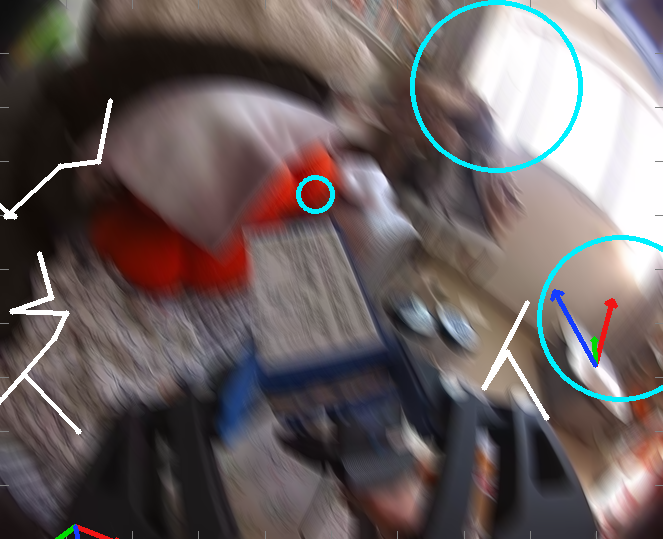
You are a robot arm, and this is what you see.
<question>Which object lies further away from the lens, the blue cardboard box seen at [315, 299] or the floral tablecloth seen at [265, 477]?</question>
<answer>the floral tablecloth</answer>
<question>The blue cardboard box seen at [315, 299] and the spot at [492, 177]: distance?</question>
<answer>116.0 centimeters</answer>
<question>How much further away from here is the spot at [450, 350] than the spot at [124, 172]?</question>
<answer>23.1 centimeters</answer>
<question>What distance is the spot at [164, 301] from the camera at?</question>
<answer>30.7 centimeters</answer>
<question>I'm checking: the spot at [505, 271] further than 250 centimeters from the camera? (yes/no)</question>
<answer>no</answer>
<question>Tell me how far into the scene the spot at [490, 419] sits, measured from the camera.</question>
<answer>5.9 centimeters</answer>
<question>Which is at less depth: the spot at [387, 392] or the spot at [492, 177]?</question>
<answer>the spot at [387, 392]</answer>
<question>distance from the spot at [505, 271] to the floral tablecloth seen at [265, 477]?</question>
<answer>184.4 centimeters</answer>
